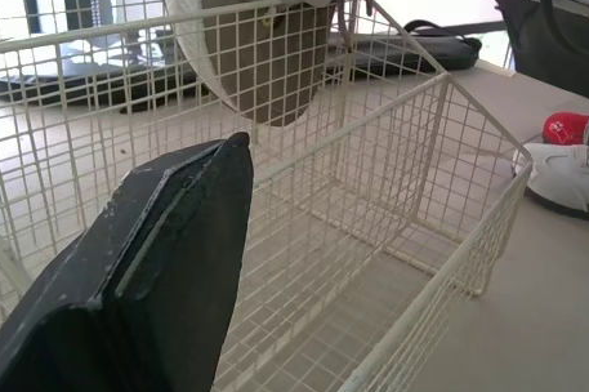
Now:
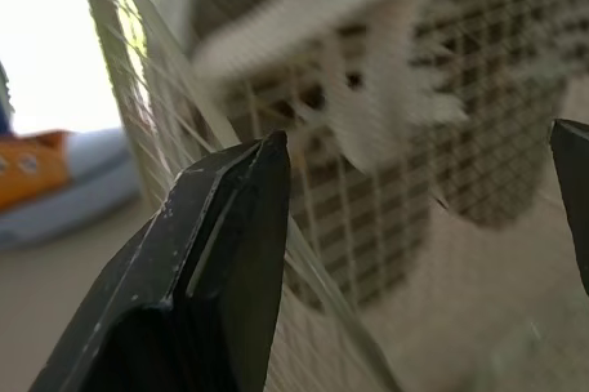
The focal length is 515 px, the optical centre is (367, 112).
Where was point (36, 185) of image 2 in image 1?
out of view
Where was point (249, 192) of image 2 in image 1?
on the gripper
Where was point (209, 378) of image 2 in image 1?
on the gripper
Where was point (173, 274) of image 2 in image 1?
on the gripper
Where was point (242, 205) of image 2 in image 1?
on the gripper
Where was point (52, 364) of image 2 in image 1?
on the gripper
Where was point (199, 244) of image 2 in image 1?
on the gripper
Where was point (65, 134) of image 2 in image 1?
out of view
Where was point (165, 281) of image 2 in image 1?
on the gripper
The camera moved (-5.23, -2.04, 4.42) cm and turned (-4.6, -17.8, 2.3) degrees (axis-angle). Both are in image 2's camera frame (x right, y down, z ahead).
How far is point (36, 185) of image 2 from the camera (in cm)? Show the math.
Same point in image 1: out of view, so can't triangulate
Depth ≈ 32.2 cm
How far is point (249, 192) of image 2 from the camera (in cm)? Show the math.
Same point in image 1: it moves with the camera, so can't triangulate
Depth ≈ 7.3 cm
